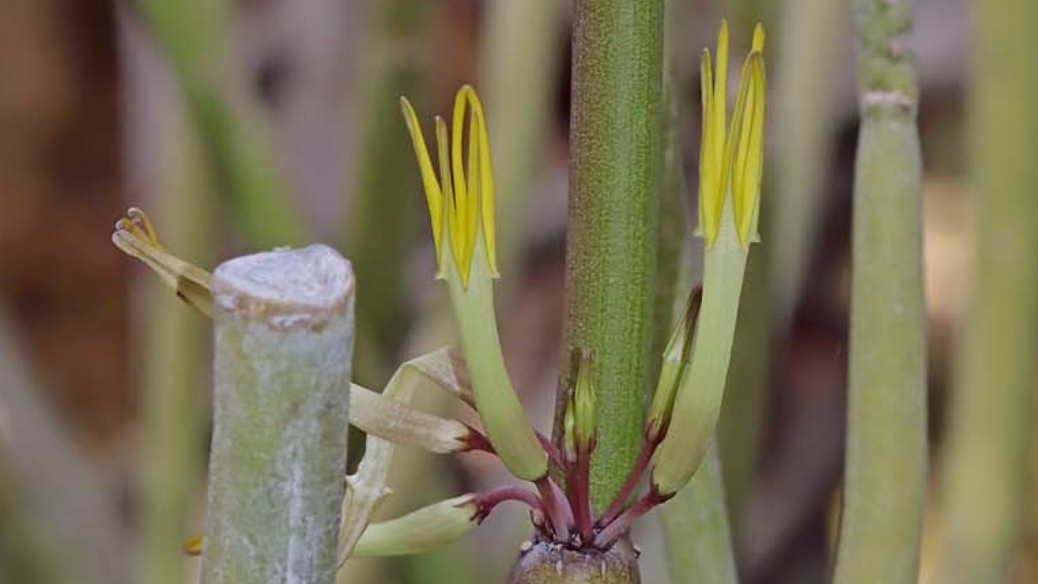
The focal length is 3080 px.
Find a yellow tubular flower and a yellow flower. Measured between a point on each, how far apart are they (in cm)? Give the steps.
Yellow tubular flower: at (723, 253), depth ≈ 20.8 cm
Yellow flower: at (474, 272), depth ≈ 20.7 cm
Gap across the image ≈ 1.7 cm
Depth gap = 20.8 − 20.7 = 0.1 cm
Distance = √(gap across the image² + depth gap²) = √(1.7² + 0.1²) = 1.7 cm
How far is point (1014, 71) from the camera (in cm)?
32.2
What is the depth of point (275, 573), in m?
0.202
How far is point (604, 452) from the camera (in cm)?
21.2
